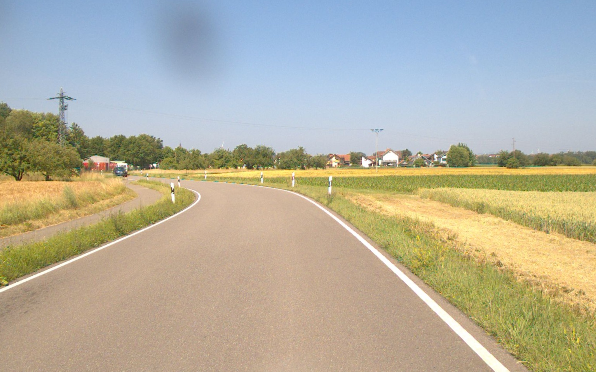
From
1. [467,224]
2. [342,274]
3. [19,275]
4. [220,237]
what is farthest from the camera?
[467,224]

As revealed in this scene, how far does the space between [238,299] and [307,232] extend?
24.3 ft

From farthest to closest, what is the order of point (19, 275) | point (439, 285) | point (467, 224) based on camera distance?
point (467, 224) > point (19, 275) > point (439, 285)

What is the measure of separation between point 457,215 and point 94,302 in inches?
868

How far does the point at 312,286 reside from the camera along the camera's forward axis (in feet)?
26.2

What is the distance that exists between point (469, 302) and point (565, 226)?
15.2 meters

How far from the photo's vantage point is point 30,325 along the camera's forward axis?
6.51m

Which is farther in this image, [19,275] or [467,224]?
[467,224]

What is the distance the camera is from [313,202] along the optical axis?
25.8 metres

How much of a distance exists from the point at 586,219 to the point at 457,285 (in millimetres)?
13607

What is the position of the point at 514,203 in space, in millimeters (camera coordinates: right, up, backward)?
(9200, -719, -26574)

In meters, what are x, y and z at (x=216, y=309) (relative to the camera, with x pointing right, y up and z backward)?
(-0.87, -1.26, -6.78)

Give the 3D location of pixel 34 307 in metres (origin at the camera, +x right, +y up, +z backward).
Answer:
(-3.09, -1.35, -7.43)

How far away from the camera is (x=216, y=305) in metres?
7.00

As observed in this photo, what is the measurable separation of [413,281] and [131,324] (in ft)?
12.0

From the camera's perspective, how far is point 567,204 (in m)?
25.4

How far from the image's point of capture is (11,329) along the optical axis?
6303 millimetres

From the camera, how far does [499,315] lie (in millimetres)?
6002

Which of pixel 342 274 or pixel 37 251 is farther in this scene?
pixel 37 251

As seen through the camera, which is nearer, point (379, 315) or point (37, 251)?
point (379, 315)

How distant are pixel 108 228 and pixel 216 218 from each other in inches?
202

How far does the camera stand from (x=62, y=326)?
638cm

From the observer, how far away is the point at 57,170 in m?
75.8
